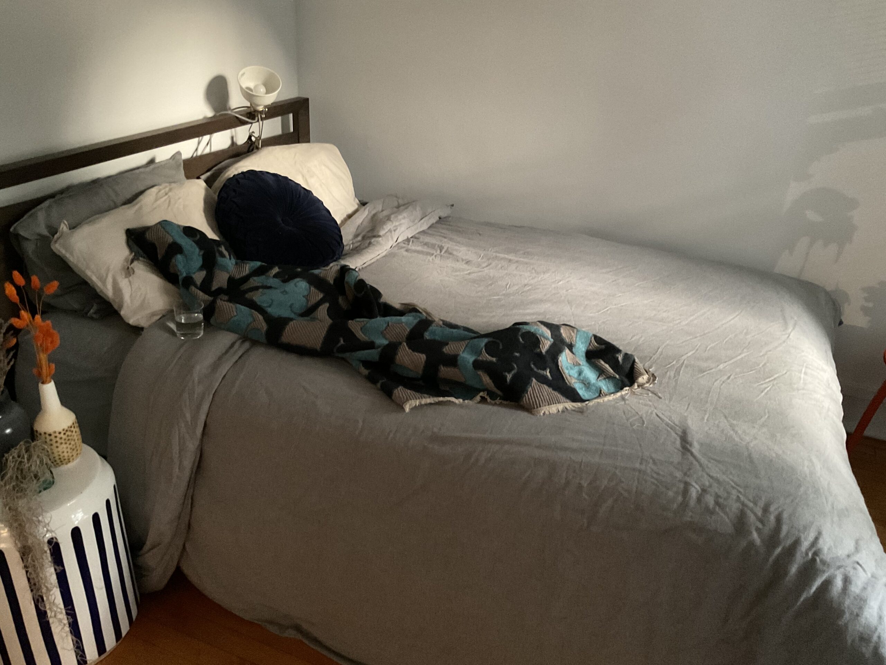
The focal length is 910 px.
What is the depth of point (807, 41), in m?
2.695
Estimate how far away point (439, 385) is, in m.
2.007
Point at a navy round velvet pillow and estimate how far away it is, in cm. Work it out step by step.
Location: (277, 222)
Endpoints: (218, 196), (342, 250)
Apparent span = sqrt((342 - 218)^2 + (250 - 196)^2) = 135 px
True span ≈ 37.0 cm
Depth = focal length * true span / apparent span = 910 * 37.0 / 135 = 249.4 cm
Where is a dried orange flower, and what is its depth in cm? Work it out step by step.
Location: (34, 323)
Endpoints: (17, 271), (47, 382)
Apparent span = sqrt((47 - 17)^2 + (382 - 271)^2) = 115 px
True span ≈ 22.9 cm
Depth = focal length * true span / apparent span = 910 * 22.9 / 115 = 181.2 cm
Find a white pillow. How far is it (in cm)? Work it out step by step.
Location: (119, 262)
Endpoints: (91, 285), (206, 187)
Apparent span = sqrt((206 - 91)^2 + (285 - 187)^2) = 151 px
True span ≈ 36.1 cm
Depth = focal length * true span / apparent span = 910 * 36.1 / 151 = 217.6 cm
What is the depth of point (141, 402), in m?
2.035
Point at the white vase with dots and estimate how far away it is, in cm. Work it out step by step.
Location: (57, 427)
Endpoints: (43, 383), (69, 463)
Apparent span = sqrt((69 - 43)^2 + (463 - 383)^2) = 84 px
True span ≈ 17.0 cm
Depth = focal length * true span / apparent span = 910 * 17.0 / 84 = 184.2 cm
